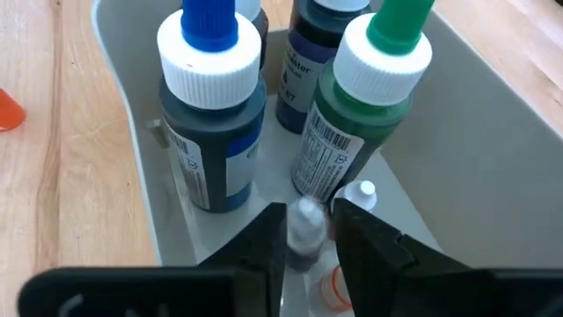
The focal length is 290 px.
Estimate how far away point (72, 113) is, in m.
0.171
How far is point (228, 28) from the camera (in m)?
0.072
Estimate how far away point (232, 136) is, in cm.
9.3
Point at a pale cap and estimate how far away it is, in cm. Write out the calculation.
Pixel: (306, 233)
Opposite edges: (306, 196), (306, 254)
Span in the image = 254 - 196 = 58 px
Real span ~ 2.4 cm
Distance = focal length * real span / span in the image = 290 * 2.4 / 58 = 12.0 cm
